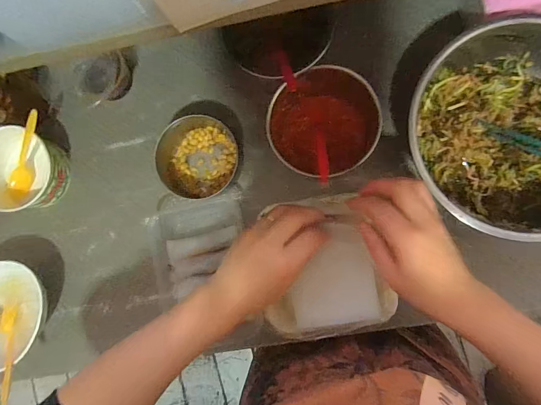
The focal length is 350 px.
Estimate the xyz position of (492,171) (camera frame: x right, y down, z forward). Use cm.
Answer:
(25.1, -3.5, 38.5)

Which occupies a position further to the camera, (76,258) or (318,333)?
(76,258)

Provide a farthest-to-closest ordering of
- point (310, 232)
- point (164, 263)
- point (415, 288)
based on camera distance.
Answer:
point (164, 263) → point (310, 232) → point (415, 288)

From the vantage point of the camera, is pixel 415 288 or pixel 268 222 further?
pixel 268 222

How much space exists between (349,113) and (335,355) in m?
0.289

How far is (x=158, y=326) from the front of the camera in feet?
1.066

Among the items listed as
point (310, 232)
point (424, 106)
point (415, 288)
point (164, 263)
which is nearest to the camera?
point (415, 288)

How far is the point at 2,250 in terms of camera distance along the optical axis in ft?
1.626

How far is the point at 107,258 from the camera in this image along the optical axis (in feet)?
1.535

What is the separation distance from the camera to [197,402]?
130.9 cm

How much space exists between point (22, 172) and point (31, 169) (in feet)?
0.036

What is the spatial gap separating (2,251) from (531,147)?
2.253 ft

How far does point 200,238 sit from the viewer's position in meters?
0.440

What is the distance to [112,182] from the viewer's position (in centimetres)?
47.4

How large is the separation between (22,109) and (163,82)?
0.171 m

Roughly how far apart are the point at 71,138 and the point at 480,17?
0.519 metres

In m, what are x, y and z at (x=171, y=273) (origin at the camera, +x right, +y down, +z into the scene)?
(-0.121, 0.086, 0.429)

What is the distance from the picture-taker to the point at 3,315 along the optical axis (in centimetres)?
44.6

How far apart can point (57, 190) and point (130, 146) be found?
111mm

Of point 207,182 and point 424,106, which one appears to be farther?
point 207,182

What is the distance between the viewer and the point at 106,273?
1.530ft

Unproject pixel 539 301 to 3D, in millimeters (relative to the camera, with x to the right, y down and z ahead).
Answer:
(315, 116, 394)

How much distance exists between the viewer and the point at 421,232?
284 mm
